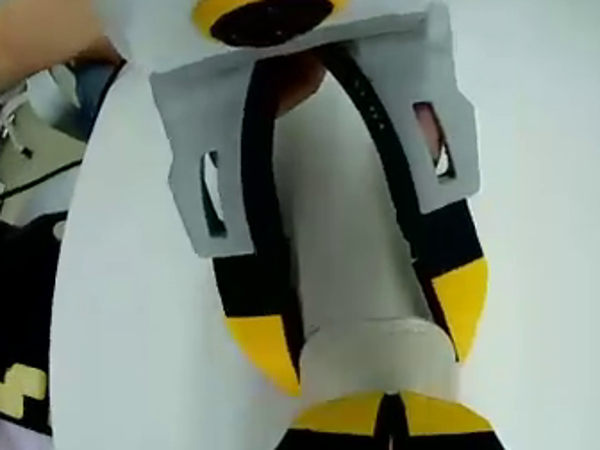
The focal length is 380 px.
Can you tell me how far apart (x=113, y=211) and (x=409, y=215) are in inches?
6.93

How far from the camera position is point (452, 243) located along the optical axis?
0.390 feet

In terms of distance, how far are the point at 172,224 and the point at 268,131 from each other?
99 millimetres

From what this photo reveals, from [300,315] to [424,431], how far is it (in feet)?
0.295

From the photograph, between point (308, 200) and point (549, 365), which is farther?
point (308, 200)

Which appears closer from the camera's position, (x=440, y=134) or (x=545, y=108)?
(x=440, y=134)

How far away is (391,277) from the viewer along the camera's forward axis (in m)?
0.161

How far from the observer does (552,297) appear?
14.0cm

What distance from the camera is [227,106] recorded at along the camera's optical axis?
110 millimetres

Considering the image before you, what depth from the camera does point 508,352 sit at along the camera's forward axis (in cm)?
13.8

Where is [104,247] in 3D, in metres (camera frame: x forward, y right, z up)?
(0.203, -0.118, -0.013)

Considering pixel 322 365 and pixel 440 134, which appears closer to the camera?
pixel 440 134

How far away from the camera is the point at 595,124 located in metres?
0.161

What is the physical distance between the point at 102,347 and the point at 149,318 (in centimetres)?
3.9

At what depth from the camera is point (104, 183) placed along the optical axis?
220 mm

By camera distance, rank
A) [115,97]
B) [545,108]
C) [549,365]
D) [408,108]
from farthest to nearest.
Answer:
[115,97] → [545,108] → [549,365] → [408,108]

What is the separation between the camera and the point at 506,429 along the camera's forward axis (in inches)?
4.99

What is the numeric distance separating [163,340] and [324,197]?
108mm

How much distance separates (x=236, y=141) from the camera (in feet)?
0.375

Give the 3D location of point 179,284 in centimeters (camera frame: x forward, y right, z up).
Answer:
(18.4, -6.2, -2.9)

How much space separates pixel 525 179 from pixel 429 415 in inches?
5.16

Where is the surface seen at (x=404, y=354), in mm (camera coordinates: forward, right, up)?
(128, 37, -48)

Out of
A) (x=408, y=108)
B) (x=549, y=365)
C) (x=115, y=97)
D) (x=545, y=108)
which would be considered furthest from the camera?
(x=115, y=97)
